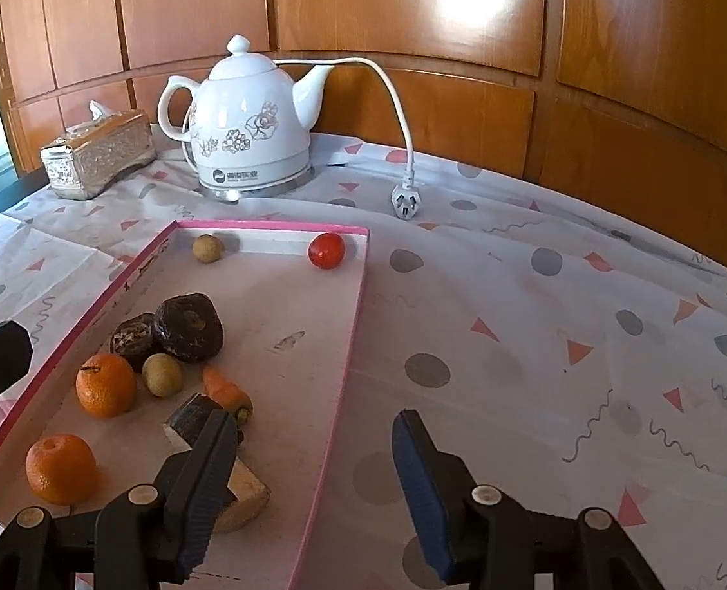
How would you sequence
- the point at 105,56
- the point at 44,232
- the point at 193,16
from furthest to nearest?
1. the point at 105,56
2. the point at 193,16
3. the point at 44,232

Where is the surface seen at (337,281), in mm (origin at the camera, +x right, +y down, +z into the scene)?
(-20, -11, 312)

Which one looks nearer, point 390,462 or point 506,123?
point 390,462

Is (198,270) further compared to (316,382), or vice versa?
(198,270)

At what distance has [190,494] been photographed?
0.231 ft

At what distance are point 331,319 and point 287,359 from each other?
0.047m

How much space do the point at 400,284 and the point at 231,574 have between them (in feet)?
0.776

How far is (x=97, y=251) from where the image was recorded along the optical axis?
34.6cm

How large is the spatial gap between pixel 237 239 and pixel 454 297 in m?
0.194

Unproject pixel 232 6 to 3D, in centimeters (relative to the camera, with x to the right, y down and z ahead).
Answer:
(-18.5, -45.4, 47.1)

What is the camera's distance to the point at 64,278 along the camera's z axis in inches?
12.46

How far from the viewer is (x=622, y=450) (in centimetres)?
20.5

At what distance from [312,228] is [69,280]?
248 millimetres

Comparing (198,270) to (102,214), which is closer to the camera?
(198,270)

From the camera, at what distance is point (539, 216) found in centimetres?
42.7

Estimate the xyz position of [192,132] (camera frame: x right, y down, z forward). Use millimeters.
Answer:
(-199, -199, 416)

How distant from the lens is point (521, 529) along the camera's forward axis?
0.213 ft

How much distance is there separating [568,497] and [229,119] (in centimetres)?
45.1

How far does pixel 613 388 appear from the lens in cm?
24.8

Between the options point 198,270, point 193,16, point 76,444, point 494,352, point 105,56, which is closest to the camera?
point 76,444

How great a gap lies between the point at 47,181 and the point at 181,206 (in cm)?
46.8

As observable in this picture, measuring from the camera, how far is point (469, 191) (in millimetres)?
471

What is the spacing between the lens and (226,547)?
14.8cm
